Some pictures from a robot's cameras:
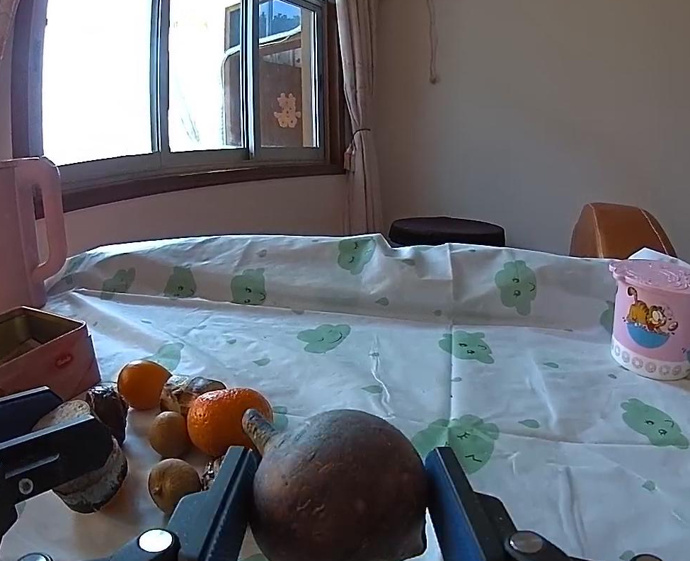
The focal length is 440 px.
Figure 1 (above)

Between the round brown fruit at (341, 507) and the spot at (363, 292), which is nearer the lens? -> round brown fruit at (341, 507)
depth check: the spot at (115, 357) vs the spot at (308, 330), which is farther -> spot at (308, 330)
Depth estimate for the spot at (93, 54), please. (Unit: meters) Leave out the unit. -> 1.211
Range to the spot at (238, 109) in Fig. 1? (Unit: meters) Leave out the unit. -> 1.905
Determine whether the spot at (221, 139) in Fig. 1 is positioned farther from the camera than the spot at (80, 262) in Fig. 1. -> Yes
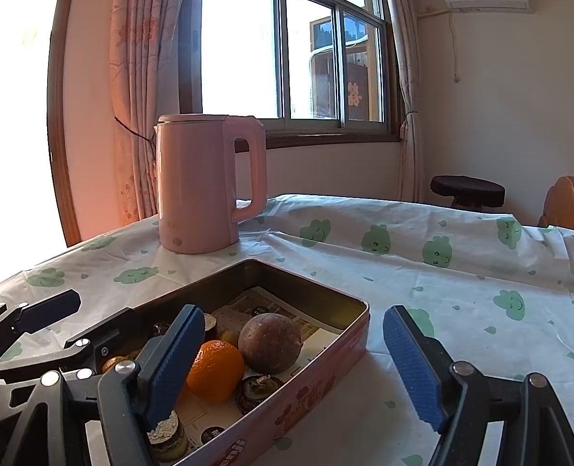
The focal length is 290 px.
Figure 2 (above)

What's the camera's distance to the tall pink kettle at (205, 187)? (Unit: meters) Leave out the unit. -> 0.414
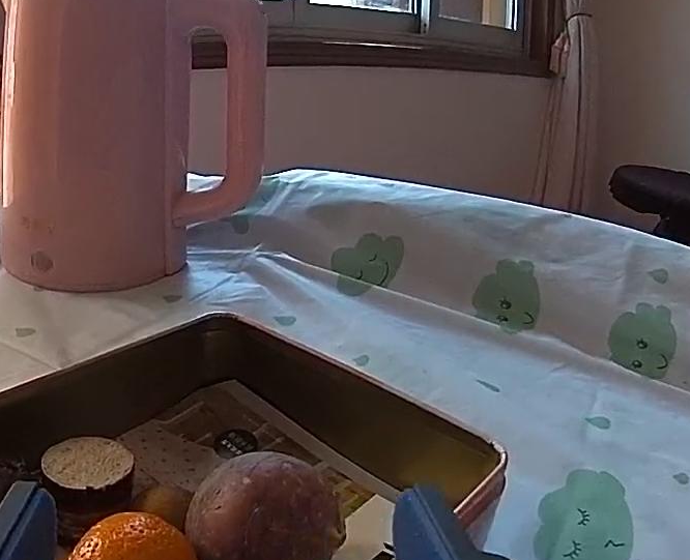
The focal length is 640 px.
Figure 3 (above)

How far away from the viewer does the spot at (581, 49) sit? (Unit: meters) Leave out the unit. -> 2.111
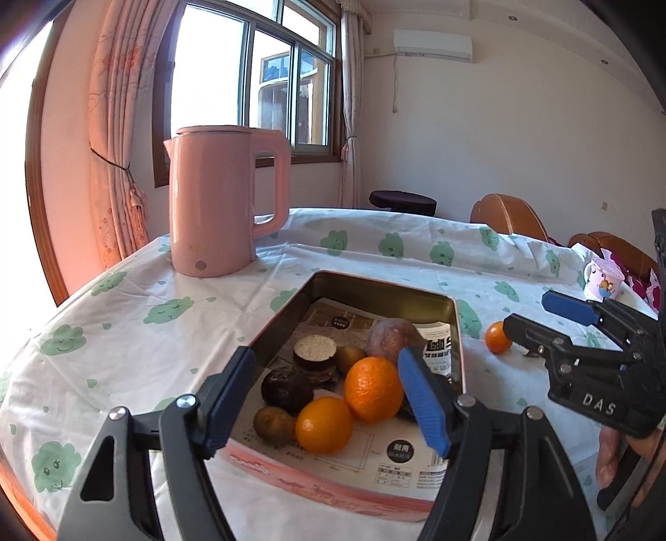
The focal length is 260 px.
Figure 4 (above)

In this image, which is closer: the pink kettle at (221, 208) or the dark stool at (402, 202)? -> pink kettle
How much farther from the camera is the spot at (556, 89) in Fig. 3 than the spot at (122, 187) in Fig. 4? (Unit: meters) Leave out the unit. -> 1.622
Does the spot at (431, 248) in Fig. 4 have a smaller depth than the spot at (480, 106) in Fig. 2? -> Yes
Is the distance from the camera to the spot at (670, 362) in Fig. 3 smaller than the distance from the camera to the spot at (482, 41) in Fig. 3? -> Yes
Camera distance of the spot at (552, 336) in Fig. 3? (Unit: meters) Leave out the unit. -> 0.380
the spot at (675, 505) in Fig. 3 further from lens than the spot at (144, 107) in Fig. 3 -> No
